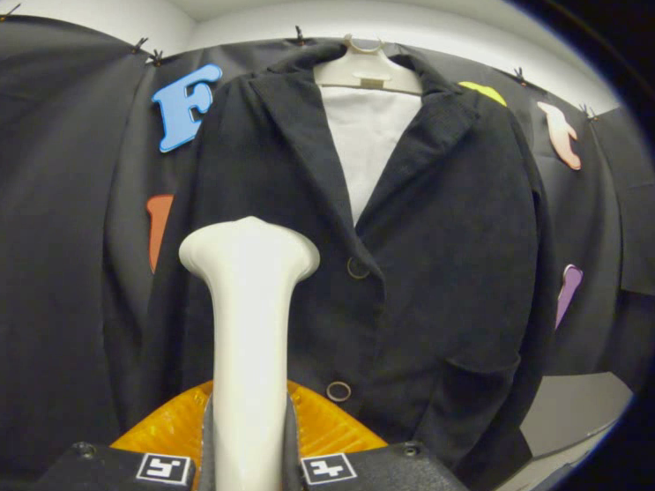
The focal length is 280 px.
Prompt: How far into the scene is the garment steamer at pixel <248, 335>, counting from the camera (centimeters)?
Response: 11.3

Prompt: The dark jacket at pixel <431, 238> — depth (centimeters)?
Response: 22.6

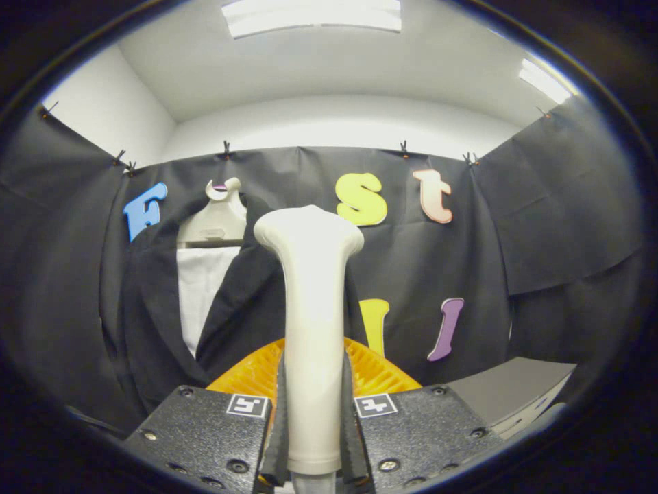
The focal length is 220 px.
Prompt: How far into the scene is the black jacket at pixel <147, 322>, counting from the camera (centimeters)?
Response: 21.9

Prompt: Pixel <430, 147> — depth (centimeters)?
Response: 95.9

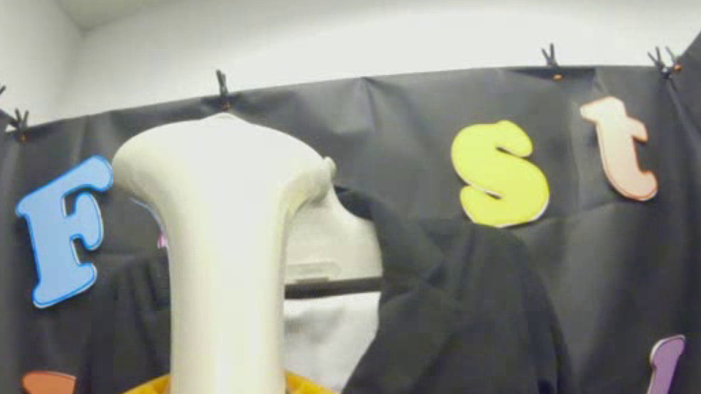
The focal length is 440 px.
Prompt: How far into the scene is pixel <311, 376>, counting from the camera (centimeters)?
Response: 30.0

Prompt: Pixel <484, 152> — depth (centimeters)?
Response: 86.3

